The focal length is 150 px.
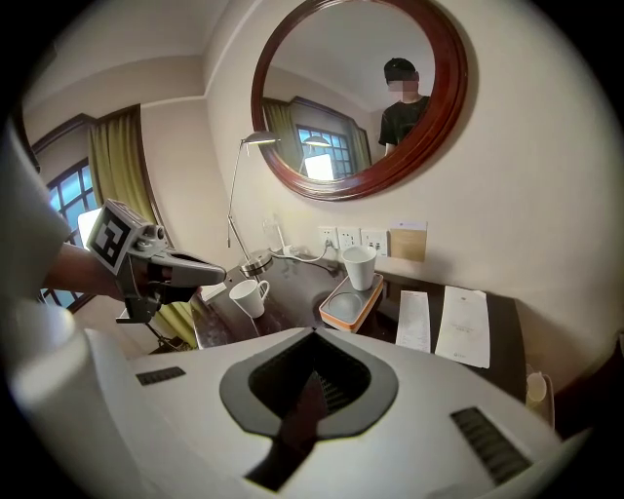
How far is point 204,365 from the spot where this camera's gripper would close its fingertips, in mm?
73

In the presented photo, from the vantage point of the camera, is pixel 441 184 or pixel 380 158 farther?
pixel 380 158

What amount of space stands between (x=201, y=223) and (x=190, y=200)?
212 millimetres

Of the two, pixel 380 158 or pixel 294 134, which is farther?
pixel 294 134

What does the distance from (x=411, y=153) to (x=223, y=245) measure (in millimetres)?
1402

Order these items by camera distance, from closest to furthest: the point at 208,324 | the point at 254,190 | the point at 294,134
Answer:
1. the point at 208,324
2. the point at 294,134
3. the point at 254,190

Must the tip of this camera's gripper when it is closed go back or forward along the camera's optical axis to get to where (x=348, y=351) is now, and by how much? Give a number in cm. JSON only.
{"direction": "back", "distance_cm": 3.3}

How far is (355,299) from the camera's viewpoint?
0.338 meters

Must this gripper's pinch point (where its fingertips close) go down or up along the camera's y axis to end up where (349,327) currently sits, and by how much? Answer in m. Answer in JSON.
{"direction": "down", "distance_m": 0.104}

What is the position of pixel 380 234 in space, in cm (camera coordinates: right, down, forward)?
(20.1, -5.3, 41.8)

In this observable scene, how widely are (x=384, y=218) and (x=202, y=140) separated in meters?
1.522

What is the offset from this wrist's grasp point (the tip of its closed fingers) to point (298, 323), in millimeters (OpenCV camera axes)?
(-32, 132, 252)

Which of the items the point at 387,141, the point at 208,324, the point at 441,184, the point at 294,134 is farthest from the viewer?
the point at 294,134

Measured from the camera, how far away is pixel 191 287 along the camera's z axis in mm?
160

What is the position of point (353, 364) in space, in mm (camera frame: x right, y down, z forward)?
(22, 61, 67)

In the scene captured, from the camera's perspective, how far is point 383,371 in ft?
0.175

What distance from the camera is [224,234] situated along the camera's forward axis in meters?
1.190

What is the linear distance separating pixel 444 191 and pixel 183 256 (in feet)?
1.769

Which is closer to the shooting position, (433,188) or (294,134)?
(433,188)

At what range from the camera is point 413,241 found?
36.0cm

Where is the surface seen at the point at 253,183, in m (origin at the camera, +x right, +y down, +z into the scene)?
(-0.368, -0.414, 0.804)

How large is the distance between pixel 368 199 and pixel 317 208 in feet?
0.691

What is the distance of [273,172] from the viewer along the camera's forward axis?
0.600 metres

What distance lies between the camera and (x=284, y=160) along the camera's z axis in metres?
0.543

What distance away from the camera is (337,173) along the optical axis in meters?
0.417

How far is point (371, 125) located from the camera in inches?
11.30

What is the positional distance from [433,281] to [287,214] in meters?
0.652
